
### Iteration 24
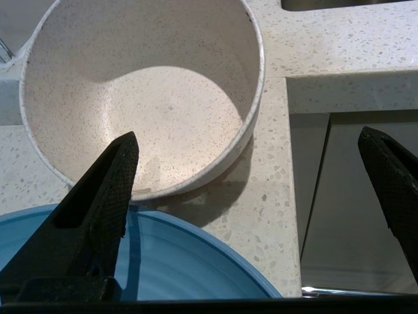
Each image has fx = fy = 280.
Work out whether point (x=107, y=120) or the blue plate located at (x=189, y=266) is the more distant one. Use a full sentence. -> As for point (x=107, y=120) and the blue plate located at (x=189, y=266), the farther away is point (x=107, y=120).
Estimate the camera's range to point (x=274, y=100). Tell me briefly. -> The camera sees point (x=274, y=100) at a depth of 190 millimetres.
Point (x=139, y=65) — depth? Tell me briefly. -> Point (x=139, y=65) sits 193 millimetres from the camera.
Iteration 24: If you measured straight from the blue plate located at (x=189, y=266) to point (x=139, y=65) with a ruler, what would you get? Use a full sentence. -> Taking depth into account, the blue plate located at (x=189, y=266) and point (x=139, y=65) are 137 millimetres apart.
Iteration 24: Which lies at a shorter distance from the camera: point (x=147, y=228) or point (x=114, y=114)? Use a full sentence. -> For point (x=147, y=228) versus point (x=114, y=114), closer to the camera is point (x=147, y=228).

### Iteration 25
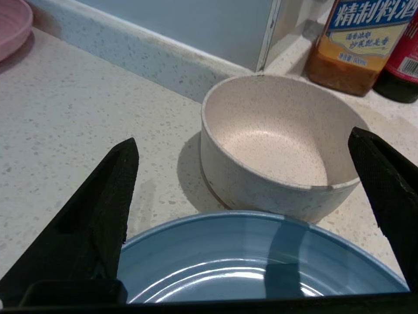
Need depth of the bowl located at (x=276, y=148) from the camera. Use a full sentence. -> The image puts the bowl located at (x=276, y=148) at a depth of 232 millimetres.
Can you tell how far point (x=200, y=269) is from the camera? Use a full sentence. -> From the viewpoint of this photo, point (x=200, y=269) is 151 millimetres away.
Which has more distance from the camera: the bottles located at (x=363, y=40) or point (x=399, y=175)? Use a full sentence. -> Looking at point (x=399, y=175) and the bottles located at (x=363, y=40), the one further back is the bottles located at (x=363, y=40).
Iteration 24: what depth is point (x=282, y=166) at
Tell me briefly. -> Point (x=282, y=166) is at a depth of 155 millimetres.
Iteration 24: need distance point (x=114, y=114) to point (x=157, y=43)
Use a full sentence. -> The actual distance between point (x=114, y=114) and point (x=157, y=43) is close to 54 millimetres.
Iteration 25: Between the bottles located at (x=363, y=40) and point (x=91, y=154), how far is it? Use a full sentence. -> From point (x=91, y=154) to the bottles located at (x=363, y=40) it is 276 millimetres.
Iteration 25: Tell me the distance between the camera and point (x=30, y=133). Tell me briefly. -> Looking through the camera, point (x=30, y=133) is about 221 millimetres away.
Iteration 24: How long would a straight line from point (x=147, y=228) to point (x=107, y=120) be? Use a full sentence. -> In the real scene, point (x=147, y=228) and point (x=107, y=120) are separated by 93 millimetres, point to point.
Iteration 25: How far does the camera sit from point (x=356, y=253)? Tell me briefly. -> Point (x=356, y=253) is at a depth of 146 millimetres.
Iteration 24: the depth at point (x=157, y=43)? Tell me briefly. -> In camera coordinates, point (x=157, y=43) has a depth of 186 millimetres.
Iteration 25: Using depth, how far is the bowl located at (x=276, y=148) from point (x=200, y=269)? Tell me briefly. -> The bowl located at (x=276, y=148) and point (x=200, y=269) are 122 millimetres apart.
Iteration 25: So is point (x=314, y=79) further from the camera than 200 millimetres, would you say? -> Yes
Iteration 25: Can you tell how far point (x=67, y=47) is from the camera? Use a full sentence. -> The estimated depth of point (x=67, y=47) from the camera is 319 millimetres.
